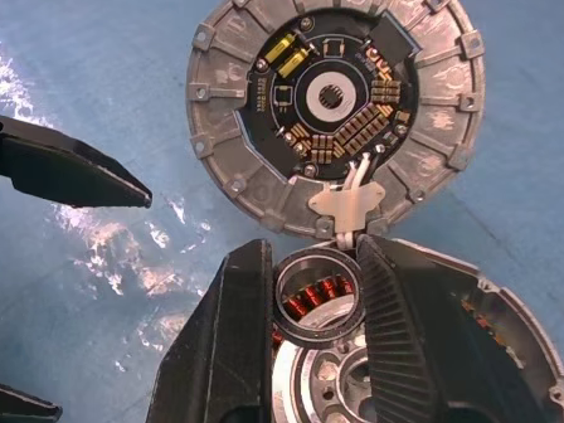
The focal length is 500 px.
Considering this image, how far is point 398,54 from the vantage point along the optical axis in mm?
155

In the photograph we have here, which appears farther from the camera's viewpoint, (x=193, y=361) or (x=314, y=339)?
(x=314, y=339)

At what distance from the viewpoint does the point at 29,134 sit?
0.550 ft

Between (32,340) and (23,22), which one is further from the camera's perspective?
(23,22)

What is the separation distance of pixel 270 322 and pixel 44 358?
144 millimetres

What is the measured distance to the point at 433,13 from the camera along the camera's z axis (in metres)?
0.15

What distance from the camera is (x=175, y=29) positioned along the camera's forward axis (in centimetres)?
31.7

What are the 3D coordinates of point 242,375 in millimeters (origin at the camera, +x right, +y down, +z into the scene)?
(-5, 21, 65)

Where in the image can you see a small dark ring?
(320,296)

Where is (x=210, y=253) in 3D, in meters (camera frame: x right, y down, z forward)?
(-0.030, 0.017, 0.206)

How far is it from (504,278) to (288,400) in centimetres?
9.5

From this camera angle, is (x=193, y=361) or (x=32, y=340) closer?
(x=193, y=361)

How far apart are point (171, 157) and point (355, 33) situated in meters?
0.12

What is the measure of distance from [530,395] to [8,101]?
1.013ft

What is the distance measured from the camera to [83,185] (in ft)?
0.55

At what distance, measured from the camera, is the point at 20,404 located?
125 mm

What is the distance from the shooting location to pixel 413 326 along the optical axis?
72 millimetres

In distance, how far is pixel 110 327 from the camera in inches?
7.45
